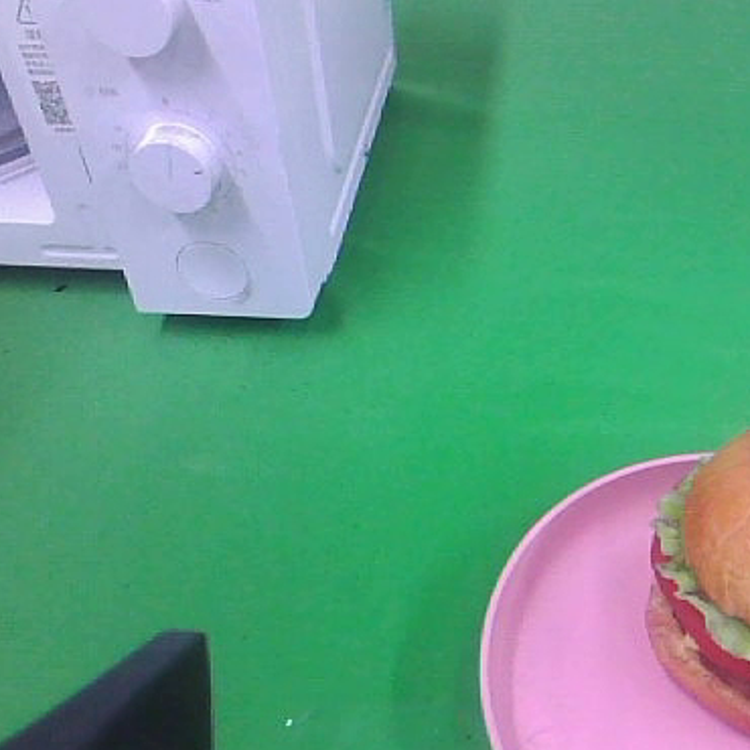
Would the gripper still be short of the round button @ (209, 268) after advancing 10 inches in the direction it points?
Yep
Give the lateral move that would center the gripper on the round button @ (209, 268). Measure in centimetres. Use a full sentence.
The off-center distance of the round button @ (209, 268) from the gripper centerline is 14.3 centimetres to the left.
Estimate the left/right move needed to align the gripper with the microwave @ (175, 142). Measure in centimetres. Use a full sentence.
The side offset from the fingertips to the microwave @ (175, 142) works out to 14.0 centimetres to the left.
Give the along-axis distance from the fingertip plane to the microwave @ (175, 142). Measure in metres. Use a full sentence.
The remaining forward travel before the fingers are even with the microwave @ (175, 142) is 0.357 metres.
